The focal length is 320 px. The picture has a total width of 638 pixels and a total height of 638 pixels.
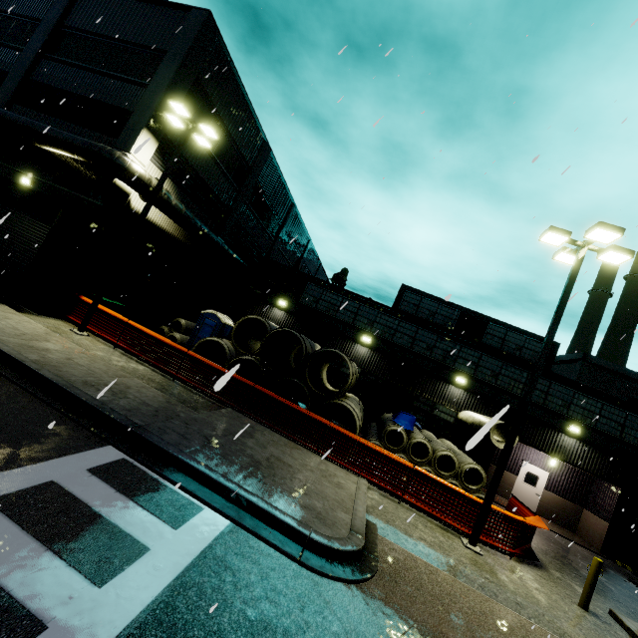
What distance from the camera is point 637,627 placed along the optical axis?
855 cm

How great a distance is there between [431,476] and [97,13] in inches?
1001

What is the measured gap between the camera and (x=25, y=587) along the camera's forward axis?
10.4ft

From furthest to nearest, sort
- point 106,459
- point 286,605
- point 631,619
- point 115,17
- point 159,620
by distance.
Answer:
point 115,17 > point 631,619 > point 106,459 > point 286,605 > point 159,620

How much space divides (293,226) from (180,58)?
61.1 feet

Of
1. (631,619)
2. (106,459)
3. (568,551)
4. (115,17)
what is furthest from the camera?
(115,17)

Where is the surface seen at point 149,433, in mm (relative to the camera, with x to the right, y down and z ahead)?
(-3640, 2445, 6832)

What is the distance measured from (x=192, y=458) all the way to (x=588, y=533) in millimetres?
21997

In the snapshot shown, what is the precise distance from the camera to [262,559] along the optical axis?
16.7 ft

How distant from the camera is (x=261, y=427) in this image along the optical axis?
431 inches

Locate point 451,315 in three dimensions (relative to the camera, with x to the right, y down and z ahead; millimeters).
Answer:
(9329, -246, 22531)

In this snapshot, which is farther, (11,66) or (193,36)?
(11,66)

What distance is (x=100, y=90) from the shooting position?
14797 millimetres

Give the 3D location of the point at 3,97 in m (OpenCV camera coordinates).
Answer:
(-15.31, -10.76, 15.48)

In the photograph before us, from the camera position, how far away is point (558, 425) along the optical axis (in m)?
17.5

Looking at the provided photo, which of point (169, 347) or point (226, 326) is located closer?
point (169, 347)

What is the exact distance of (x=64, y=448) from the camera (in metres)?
5.57

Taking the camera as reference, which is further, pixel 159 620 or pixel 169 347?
pixel 169 347

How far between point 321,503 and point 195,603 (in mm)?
3868

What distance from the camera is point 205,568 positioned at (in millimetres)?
4406

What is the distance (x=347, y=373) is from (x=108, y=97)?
60.9 ft

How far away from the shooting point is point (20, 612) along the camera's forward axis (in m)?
2.96

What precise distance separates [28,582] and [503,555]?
462 inches
